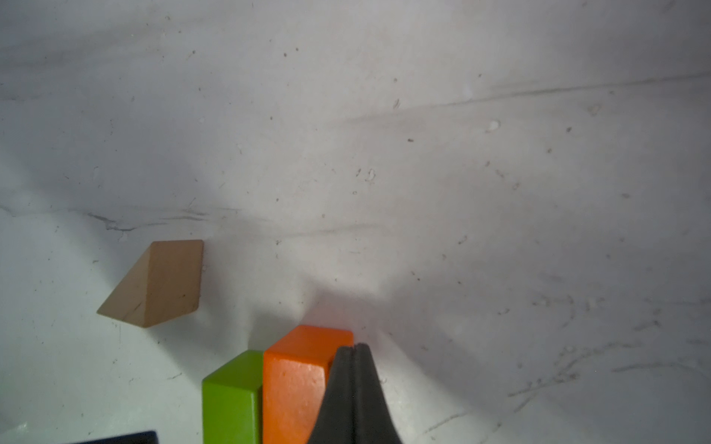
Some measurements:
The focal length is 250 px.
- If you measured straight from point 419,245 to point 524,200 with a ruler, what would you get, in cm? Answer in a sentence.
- The actual distance between point 419,245 and point 524,200 is close to 4.4 cm.
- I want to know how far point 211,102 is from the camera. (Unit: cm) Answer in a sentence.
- From the lens, point 211,102 is about 14.8 cm away.
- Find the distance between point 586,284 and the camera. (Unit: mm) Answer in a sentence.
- The camera is separated from point 586,284 by 94 mm.
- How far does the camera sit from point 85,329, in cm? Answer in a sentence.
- The estimated depth of point 85,329 from the camera is 18.1 cm.
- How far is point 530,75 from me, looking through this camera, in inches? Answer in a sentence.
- The range from the camera to point 530,75 is 3.9 in.
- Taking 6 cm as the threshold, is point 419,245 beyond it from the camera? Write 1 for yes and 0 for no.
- 1
